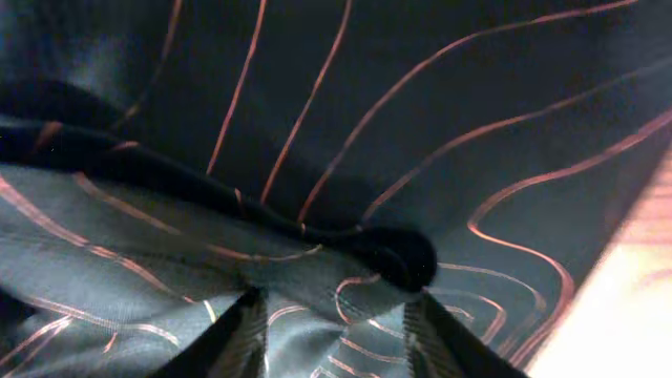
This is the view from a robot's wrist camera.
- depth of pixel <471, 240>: 12.1 cm
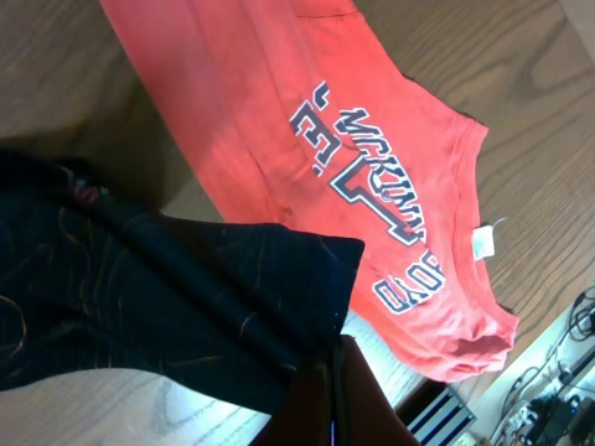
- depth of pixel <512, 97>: 39.1 cm
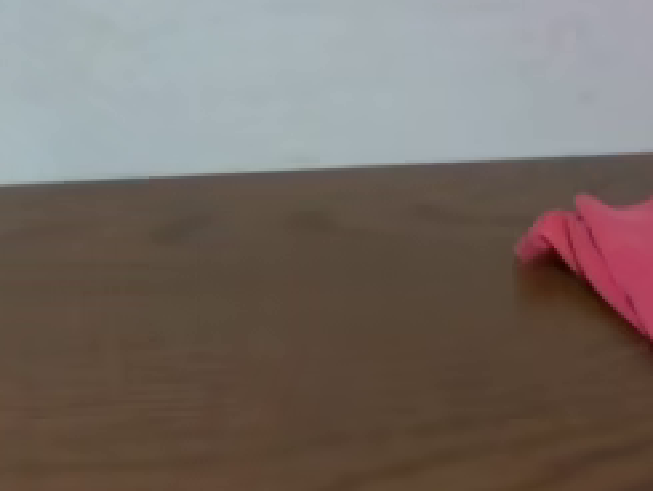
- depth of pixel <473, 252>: 53.2 cm
